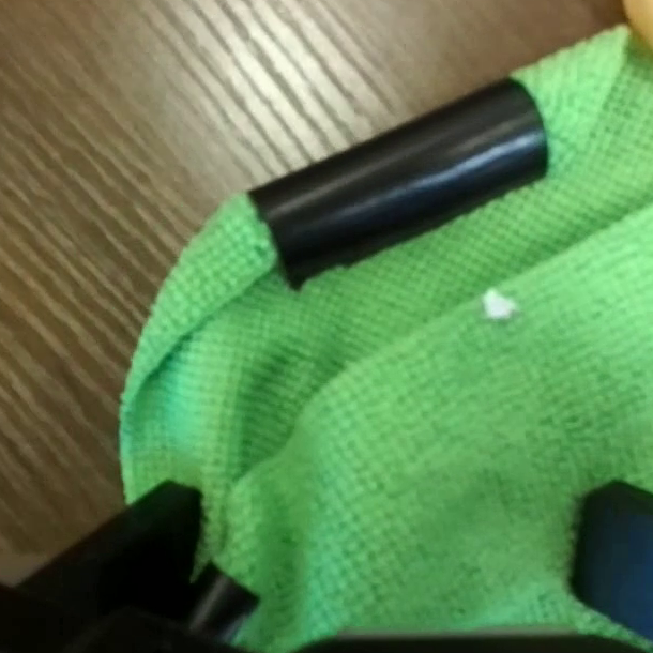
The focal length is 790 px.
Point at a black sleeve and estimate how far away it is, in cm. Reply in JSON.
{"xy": [405, 183], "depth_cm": 13.9}
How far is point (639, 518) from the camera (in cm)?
13.1
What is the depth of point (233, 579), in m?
0.135
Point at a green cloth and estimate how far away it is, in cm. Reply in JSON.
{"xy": [545, 400], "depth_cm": 14.2}
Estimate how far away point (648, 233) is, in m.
0.142
